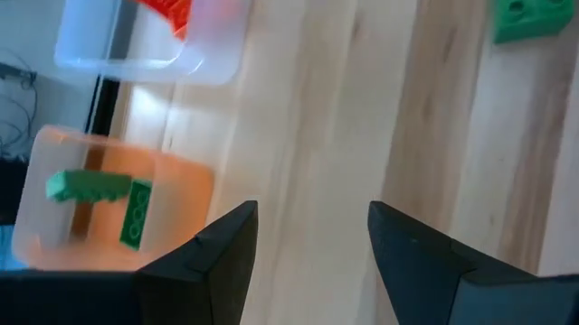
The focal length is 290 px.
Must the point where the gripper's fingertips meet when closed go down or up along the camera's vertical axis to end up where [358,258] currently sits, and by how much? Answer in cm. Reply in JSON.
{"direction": "down", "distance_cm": 4.3}

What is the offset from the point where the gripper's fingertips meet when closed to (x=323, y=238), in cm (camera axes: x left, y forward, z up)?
(-1.2, 9.8, -3.3)

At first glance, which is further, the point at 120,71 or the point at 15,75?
the point at 15,75

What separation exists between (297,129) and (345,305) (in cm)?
13.0

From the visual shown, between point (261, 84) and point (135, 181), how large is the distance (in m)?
0.15

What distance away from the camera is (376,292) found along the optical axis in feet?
0.61

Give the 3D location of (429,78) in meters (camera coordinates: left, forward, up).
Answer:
(-0.089, 0.189, 0.057)

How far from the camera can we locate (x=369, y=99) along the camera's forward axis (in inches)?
8.07

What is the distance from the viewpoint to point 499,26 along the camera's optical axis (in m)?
0.16

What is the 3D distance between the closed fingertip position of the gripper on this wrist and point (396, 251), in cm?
3.3

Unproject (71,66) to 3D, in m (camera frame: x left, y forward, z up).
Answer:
(0.220, 0.289, 0.099)

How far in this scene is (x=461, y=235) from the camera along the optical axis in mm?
170

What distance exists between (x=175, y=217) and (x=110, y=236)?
148mm

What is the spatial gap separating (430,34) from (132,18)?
32.2 centimetres

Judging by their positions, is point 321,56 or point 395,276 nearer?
point 395,276

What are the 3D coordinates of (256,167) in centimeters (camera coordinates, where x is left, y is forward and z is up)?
(2.9, 24.1, -0.2)

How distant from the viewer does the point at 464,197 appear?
0.564ft

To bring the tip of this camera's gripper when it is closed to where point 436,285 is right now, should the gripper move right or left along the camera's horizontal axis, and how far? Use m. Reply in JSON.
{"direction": "right", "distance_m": 0.023}

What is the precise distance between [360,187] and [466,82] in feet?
0.30

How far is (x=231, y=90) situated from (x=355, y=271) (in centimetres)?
18.2

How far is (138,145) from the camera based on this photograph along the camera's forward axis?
310 millimetres

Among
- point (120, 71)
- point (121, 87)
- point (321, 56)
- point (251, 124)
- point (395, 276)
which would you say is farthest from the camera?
point (121, 87)

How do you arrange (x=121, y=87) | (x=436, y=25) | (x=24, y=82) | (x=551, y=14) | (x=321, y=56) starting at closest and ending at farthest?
1. (x=551, y=14)
2. (x=436, y=25)
3. (x=321, y=56)
4. (x=121, y=87)
5. (x=24, y=82)

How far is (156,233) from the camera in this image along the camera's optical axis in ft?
0.68

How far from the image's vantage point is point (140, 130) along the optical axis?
0.31 meters

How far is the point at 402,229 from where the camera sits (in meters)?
0.08

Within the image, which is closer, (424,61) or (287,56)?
(424,61)
